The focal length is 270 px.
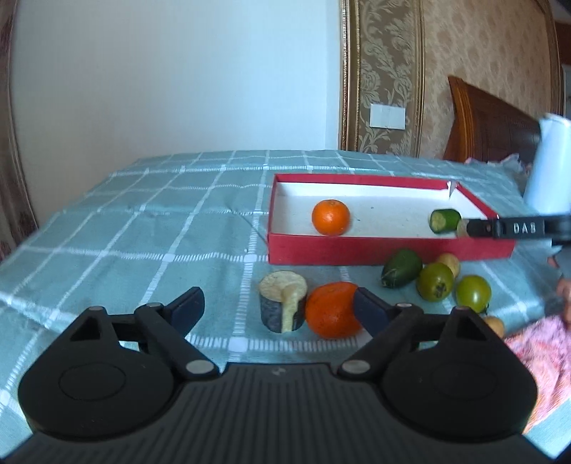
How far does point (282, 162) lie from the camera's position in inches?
22.76

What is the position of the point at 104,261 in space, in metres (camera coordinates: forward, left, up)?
(0.249, 0.193, -0.039)

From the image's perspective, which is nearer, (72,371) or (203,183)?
(72,371)

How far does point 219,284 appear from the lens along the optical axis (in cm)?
22.7

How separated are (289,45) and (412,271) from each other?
2.840ft

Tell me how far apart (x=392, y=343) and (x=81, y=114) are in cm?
102.2

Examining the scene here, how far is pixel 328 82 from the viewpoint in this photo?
847 mm

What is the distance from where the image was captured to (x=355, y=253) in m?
0.24

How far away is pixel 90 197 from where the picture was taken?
41.6 centimetres

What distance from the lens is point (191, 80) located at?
743 millimetres

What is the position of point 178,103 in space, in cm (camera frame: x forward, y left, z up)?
(76.7, 32.8, 40.3)

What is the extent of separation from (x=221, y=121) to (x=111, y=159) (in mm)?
414

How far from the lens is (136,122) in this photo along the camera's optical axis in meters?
0.75

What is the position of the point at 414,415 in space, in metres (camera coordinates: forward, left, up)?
(0.039, -0.028, -0.039)

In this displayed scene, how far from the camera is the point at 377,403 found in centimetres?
4.6

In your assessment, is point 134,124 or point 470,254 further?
point 134,124

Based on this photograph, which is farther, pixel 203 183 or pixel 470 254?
pixel 203 183

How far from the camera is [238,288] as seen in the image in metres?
0.22

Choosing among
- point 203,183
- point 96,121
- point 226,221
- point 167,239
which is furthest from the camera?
point 96,121

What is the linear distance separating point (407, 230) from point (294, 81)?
735 millimetres

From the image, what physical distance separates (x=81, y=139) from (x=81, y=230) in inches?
25.72

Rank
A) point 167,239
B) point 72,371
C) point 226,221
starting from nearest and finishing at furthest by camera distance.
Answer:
point 72,371 → point 167,239 → point 226,221

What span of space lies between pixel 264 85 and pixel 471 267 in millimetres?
818
